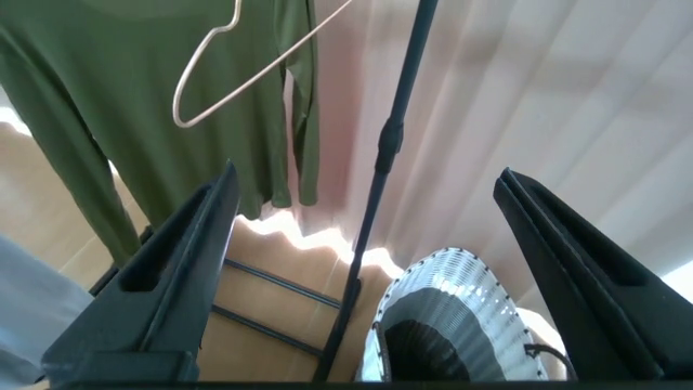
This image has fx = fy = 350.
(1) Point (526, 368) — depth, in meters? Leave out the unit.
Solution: 0.684
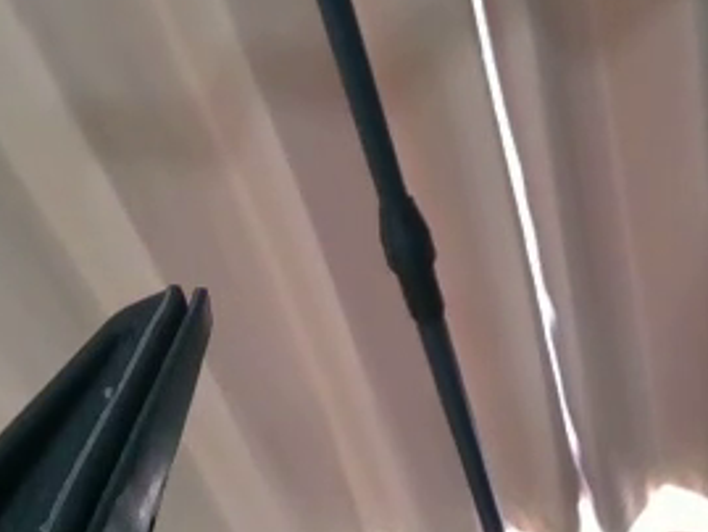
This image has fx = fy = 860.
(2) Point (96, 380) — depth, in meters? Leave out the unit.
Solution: 0.144
